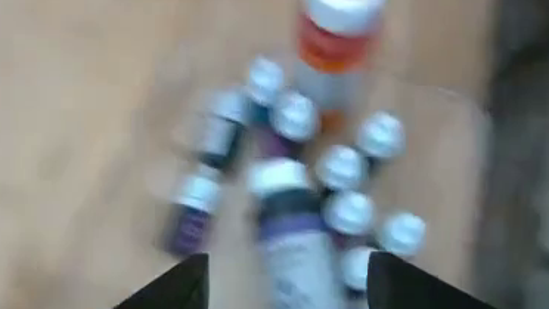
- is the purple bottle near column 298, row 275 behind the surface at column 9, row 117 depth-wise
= no
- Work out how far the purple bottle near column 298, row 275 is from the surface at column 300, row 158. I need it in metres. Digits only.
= 0.080
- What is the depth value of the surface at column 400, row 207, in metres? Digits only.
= 0.257
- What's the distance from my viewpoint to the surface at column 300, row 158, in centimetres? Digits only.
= 26.2
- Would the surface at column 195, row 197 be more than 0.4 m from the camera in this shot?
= no
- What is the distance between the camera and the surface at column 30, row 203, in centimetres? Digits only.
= 24.2
